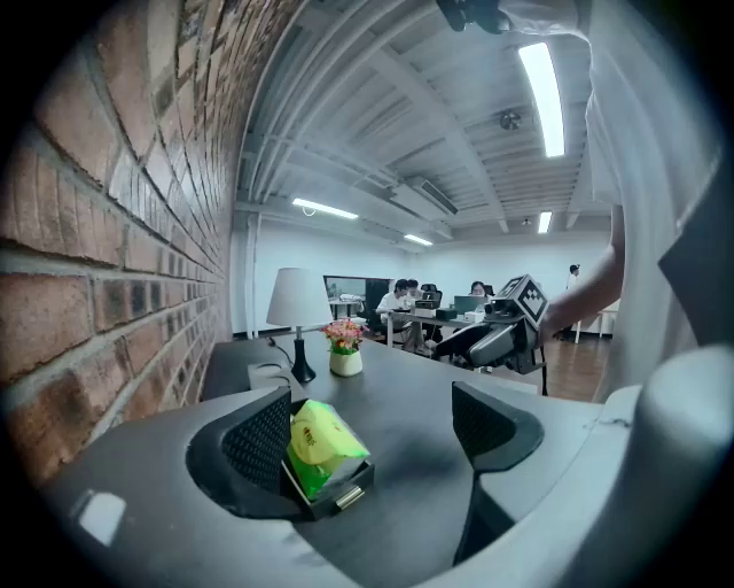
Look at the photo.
1. Looking at this photo, what's the depth of the spot at [342, 211] (m)? Leave out the unit.
2.87
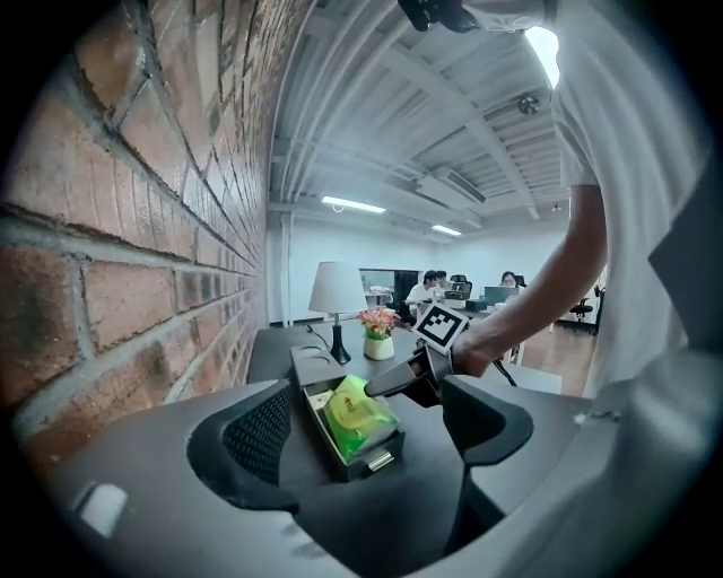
2. Looking at this photo, what's the depth of the box located at [304, 367] (m)? Leave out the unit.
0.43
